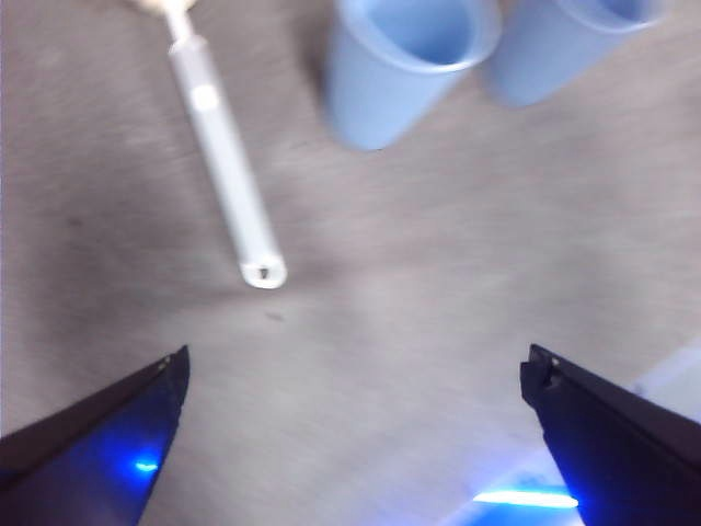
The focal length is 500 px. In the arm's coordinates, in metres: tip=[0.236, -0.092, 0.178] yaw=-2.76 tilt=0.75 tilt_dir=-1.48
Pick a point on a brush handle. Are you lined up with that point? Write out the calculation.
Brush handle: at (225, 164)
Where the gripper would land, going straight down: (285, 410)
Offset right in the image ≈ -0.046 m
Offset up in the image ≈ 0.144 m
Image right, in the arm's axes = (cos(yaw), sin(yaw)) = (cos(-2.76), sin(-2.76)) = (-0.928, -0.372)
Image up, in the arm's axes = (-sin(yaw), cos(yaw)) = (0.372, -0.928)
Move = offset right × image right + offset up × image up = -0.046 × (-0.928, -0.372) + 0.144 × (0.372, -0.928) = (0.096, -0.117) m
Goal = tip + move = (0.236, -0.092) + (0.096, -0.117) = (0.332, -0.209) m
Distance to move = √(0.096² + (-0.117)²) = 0.151 m
Lined up (within 0.02 m)? 0.151 ≥ 0.02, so no
